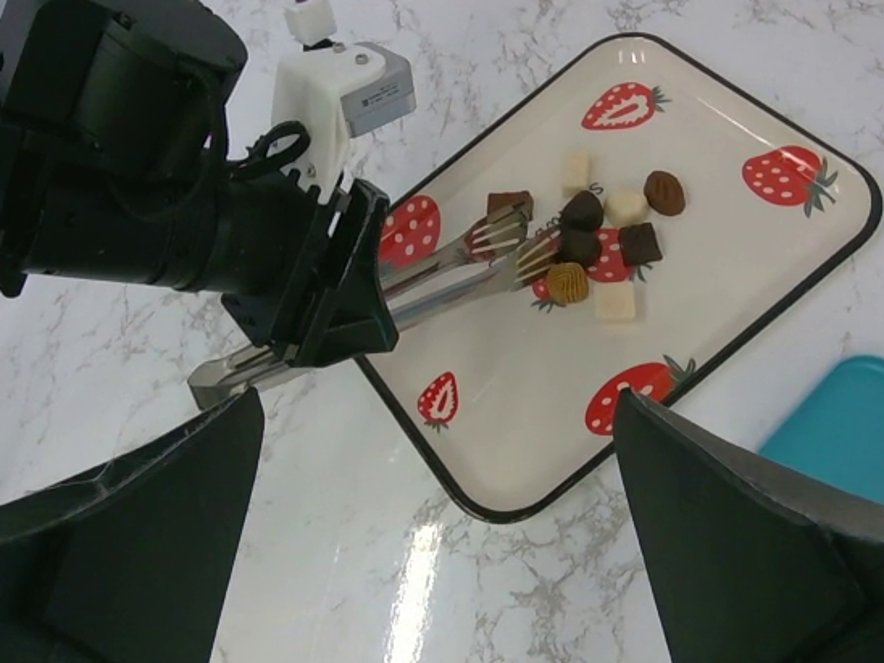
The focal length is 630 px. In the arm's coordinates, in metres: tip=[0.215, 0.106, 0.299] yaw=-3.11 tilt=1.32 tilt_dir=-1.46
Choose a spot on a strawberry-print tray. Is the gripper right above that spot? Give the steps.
Strawberry-print tray: at (504, 387)
Where the gripper would land: (576, 536)
Gap right in the picture ≈ -0.041 m
Gap up in the picture ≈ 0.102 m
Picture right, in the arm's axes = (cos(yaw), sin(yaw)) = (cos(-3.11), sin(-3.11)) = (-1.000, -0.032)
Picture up, in the arm's axes = (-sin(yaw), cos(yaw)) = (0.032, -1.000)
Move = gap right × picture right + gap up × picture up = -0.041 × (-1.000, -0.032) + 0.102 × (0.032, -1.000) = (0.044, -0.101) m
Target = tip + move = (0.215, 0.106) + (0.044, -0.101) = (0.259, 0.005) m
Distance to move = √(0.044² + (-0.101)²) = 0.110 m
Lined up (within 0.02 m)? 0.110 ≥ 0.02, so no
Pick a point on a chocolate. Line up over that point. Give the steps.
Chocolate: at (583, 213)
Where the gripper would land: (576, 536)
Gap right in the picture ≈ 0.028 m
Gap up in the picture ≈ 0.226 m
Picture right, in the arm's axes = (cos(yaw), sin(yaw)) = (cos(-3.11), sin(-3.11)) = (-1.000, -0.032)
Picture up, in the arm's axes = (-sin(yaw), cos(yaw)) = (0.032, -1.000)
Move = gap right × picture right + gap up × picture up = 0.028 × (-1.000, -0.032) + 0.226 × (0.032, -1.000) = (-0.021, -0.227) m
Target = tip + move = (0.215, 0.106) + (-0.021, -0.227) = (0.194, -0.121) m
Distance to move = √((-0.021)² + (-0.227)²) = 0.228 m
Already lined up (within 0.02 m)? 0.228 ≥ 0.02, so no
